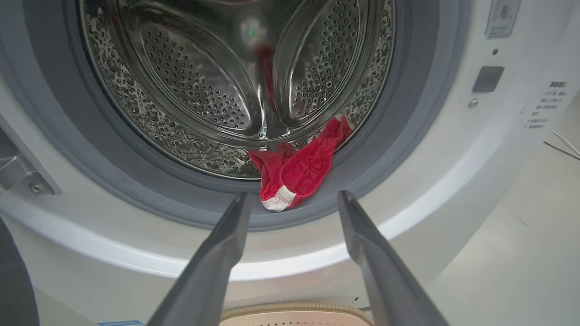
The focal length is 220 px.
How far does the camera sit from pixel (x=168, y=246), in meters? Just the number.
0.25
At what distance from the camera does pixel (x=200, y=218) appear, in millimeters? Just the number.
247
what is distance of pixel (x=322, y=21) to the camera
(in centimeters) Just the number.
43
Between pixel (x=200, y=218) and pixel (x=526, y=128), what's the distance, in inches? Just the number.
14
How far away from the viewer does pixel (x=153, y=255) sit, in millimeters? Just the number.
253
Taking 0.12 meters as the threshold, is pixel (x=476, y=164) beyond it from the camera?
Yes.
